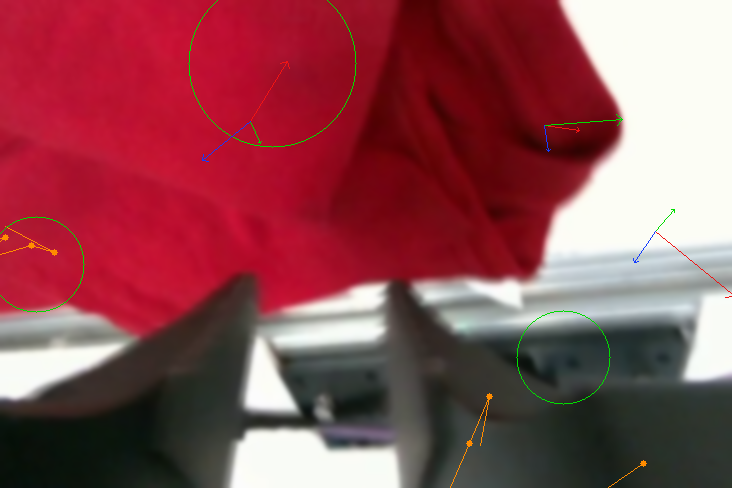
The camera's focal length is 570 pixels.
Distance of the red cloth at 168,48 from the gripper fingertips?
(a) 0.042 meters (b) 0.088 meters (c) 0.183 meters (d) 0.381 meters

(b) 0.088 meters

